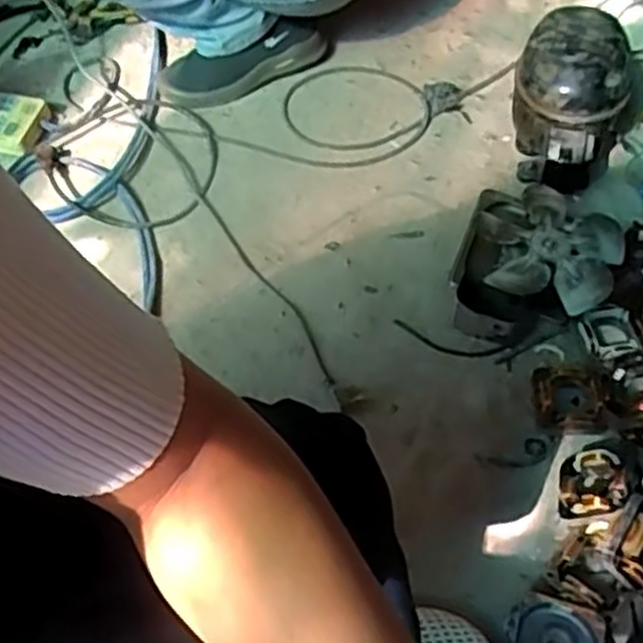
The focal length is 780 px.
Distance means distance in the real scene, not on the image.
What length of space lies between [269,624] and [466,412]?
0.65m

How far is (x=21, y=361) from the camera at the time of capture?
0.24 m

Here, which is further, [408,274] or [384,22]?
[384,22]

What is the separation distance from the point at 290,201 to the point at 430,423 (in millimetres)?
373

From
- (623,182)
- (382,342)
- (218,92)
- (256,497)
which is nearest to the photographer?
(256,497)

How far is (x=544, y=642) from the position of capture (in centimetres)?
77.9

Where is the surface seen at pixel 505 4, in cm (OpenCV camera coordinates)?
(30.7, -52.9, 130.7)

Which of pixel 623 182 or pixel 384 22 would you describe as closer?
pixel 623 182

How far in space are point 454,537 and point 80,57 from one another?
3.112ft

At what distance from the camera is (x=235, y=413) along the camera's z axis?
1.126ft

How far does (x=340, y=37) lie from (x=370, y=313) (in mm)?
532

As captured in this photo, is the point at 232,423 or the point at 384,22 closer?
the point at 232,423

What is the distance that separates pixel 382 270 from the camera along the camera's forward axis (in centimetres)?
103.2

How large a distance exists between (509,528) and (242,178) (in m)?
0.60

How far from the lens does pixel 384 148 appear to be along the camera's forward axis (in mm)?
1145

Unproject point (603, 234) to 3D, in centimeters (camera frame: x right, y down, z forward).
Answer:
(34.8, -10.7, 97.2)

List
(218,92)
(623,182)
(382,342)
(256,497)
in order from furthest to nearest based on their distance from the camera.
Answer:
(218,92), (623,182), (382,342), (256,497)

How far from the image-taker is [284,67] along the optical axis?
1202 millimetres

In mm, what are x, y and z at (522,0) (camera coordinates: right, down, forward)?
(334, -534, 1302)

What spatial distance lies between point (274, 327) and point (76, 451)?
71.8cm

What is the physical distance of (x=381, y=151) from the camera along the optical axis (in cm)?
114.1

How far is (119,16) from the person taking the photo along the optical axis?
1277mm

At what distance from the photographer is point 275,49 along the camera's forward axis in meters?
1.19
